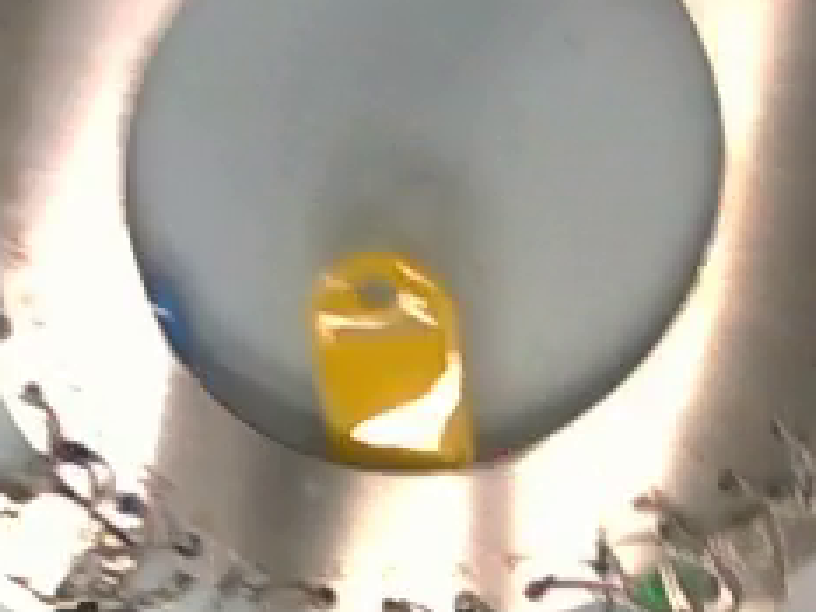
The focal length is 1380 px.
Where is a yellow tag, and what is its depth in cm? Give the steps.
Location: (383, 319)
Edges: (374, 255), (402, 466)
Size in the image = sqrt((402 - 374)**2 + (466 - 255)**2) = 213 px
Actual size ~ 3.4 cm
Distance from the camera = focal length * actual size / size in the image = 1380 * 3.4 / 213 = 22.0 cm
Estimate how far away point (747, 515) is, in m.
0.221
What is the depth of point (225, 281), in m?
0.209
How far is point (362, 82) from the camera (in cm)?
19.6
